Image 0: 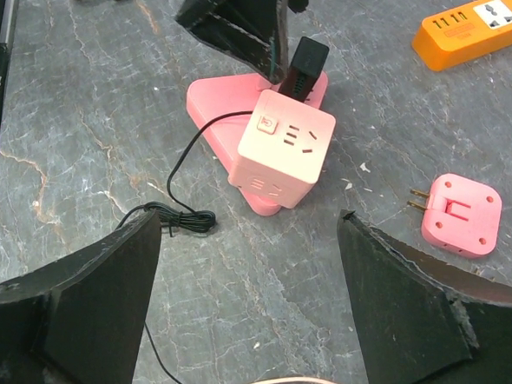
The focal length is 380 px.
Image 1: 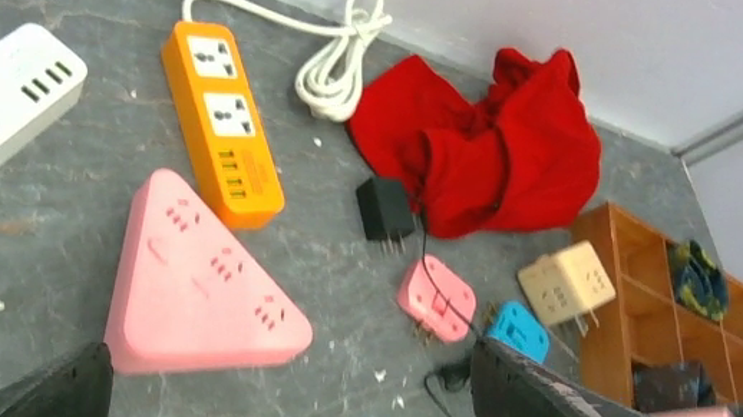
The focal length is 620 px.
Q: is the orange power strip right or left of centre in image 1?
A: left
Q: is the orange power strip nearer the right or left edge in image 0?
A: right
